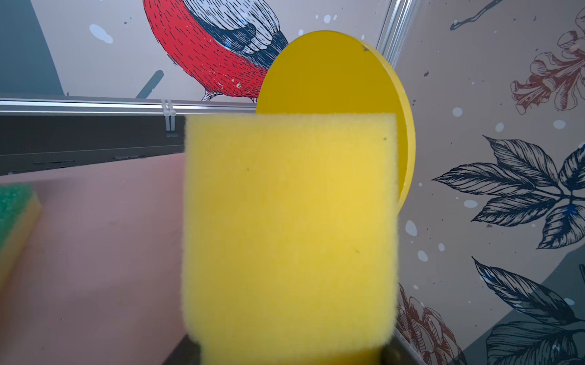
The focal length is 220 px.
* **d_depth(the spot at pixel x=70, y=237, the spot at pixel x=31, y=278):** 2.3 cm.
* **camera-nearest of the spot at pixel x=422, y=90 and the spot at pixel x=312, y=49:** The spot at pixel x=312, y=49.
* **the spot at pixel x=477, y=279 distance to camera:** 43.3 cm.
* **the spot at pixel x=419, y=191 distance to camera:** 50.1 cm.
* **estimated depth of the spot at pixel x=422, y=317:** 54.3 cm.
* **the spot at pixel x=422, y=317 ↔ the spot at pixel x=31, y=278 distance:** 67.3 cm.
